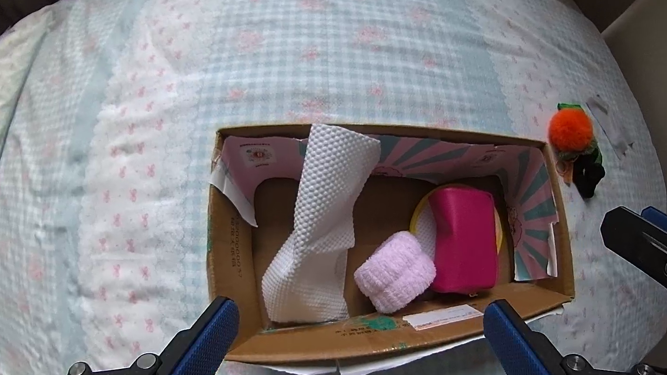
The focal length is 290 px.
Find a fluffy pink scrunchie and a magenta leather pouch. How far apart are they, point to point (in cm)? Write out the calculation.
Fluffy pink scrunchie: pixel (397, 272), depth ≈ 24.3 cm
Magenta leather pouch: pixel (465, 259), depth ≈ 25.8 cm
Offset across the image ≈ 6.6 cm
Depth offset = 25.8 - 24.3 = 1.5 cm
Distance = √(offset across the image² + depth offset²) = √(6.6² + 1.5²) = 6.8 cm
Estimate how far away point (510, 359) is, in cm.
7.9
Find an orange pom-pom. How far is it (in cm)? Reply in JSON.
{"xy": [570, 128], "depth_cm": 33.6}
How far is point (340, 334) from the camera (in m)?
0.223
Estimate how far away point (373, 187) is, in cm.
31.5
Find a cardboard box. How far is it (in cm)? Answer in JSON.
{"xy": [240, 251], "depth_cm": 23.9}
